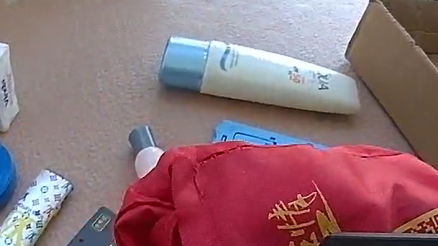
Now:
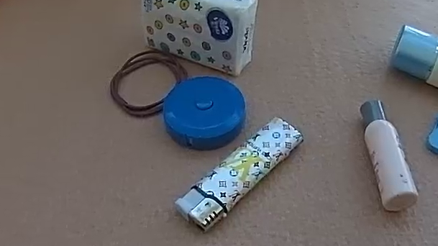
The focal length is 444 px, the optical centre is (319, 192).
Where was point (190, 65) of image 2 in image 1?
out of view
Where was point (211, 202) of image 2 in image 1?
out of view
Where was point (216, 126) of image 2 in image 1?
out of view
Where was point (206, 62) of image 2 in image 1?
out of view
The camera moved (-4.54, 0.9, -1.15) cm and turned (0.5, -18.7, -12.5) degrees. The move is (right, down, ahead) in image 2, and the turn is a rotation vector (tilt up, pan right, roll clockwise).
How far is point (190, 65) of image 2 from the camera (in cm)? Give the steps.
In image 1: out of view, so can't triangulate
Estimated depth ≈ 28.1 cm
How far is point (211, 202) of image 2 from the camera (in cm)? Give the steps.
In image 1: out of view, so can't triangulate
Estimated depth ≈ 22.1 cm
